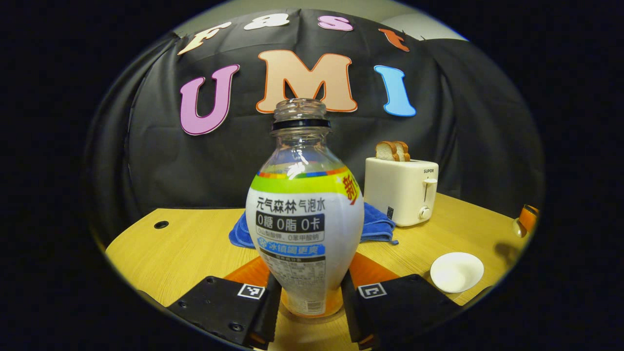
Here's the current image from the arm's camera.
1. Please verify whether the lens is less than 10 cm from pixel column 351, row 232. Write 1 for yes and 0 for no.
1
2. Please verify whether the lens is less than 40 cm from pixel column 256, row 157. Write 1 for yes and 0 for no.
0
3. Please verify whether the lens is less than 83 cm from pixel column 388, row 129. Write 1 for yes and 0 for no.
1
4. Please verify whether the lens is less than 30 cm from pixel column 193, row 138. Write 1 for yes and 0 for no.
0
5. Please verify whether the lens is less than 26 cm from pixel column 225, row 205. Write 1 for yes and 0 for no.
0
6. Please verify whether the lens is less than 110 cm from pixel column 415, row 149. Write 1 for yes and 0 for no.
1
